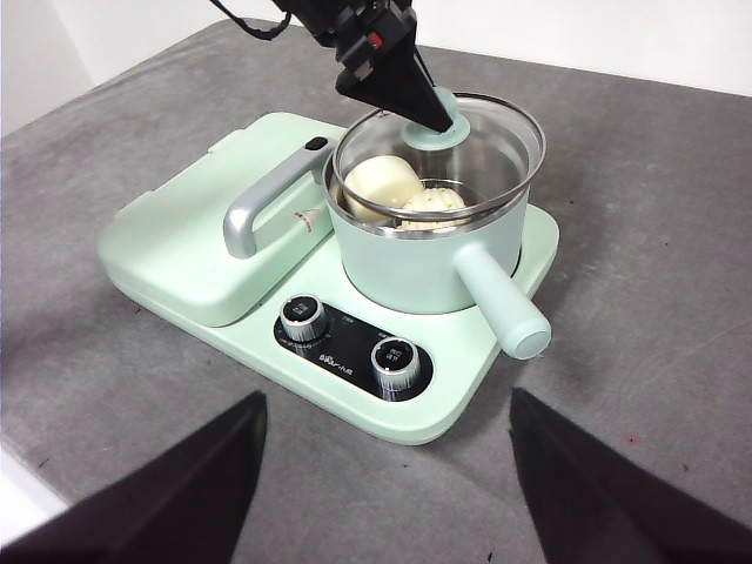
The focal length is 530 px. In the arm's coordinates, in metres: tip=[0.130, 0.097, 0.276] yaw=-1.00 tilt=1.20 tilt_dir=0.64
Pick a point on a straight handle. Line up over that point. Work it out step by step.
Straight handle: at (504, 301)
Going straight down, the gripper lands: below the image
Gap right in the image ≈ 0.053 m
Gap up in the image ≈ 0.160 m
Image right, in the arm's axes = (cos(yaw), sin(yaw)) = (cos(-1.00), sin(-1.00)) = (0.540, -0.841)
Image up, in the arm's axes = (-sin(yaw), cos(yaw)) = (0.841, 0.540)
Move = gap right · image right + gap up · image up = 0.053 · (0.540, -0.841) + 0.160 · (0.841, 0.540) = (0.163, 0.042) m
Goal = tip + move = (0.130, 0.097) + (0.163, 0.042) = (0.293, 0.139) m
Distance to move = √(0.163² + 0.042²) = 0.168 m
Already lined up (within 0.02 m)? 0.168 ≥ 0.02, so no
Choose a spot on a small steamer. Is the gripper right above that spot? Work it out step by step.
Small steamer: at (429, 264)
Going straight down, the gripper lands: below the image
Gap right in the image ≈ 0.008 m
Gap up in the image ≈ 0.207 m
Image right, in the arm's axes = (cos(yaw), sin(yaw)) = (cos(-1.00), sin(-1.00)) = (0.540, -0.841)
Image up, in the arm's axes = (-sin(yaw), cos(yaw)) = (0.841, 0.540)
Move = gap right · image right + gap up · image up = 0.008 · (0.540, -0.841) + 0.207 · (0.841, 0.540) = (0.178, 0.105) m
Goal = tip + move = (0.130, 0.097) + (0.178, 0.105) = (0.308, 0.202) m
Distance to move = √(0.178² + 0.105²) = 0.207 m
Lined up (within 0.02 m)? 0.207 ≥ 0.02, so no
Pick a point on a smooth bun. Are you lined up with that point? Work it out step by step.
Smooth bun: at (382, 183)
Going straight down, the gripper lands: below the image
Gap right in the image ≈ -0.022 m
Gap up in the image ≈ 0.285 m
Image right, in the arm's axes = (cos(yaw), sin(yaw)) = (cos(-1.00), sin(-1.00)) = (0.540, -0.841)
Image up, in the arm's axes = (-sin(yaw), cos(yaw)) = (0.841, 0.540)
Move = gap right · image right + gap up · image up = -0.022 · (0.540, -0.841) + 0.285 · (0.841, 0.540) = (0.228, 0.172) m
Goal = tip + move = (0.130, 0.097) + (0.228, 0.172) = (0.358, 0.269) m
Distance to move = √(0.228² + 0.172²) = 0.286 m
Lined up (within 0.02 m)? 0.286 ≥ 0.02, so no
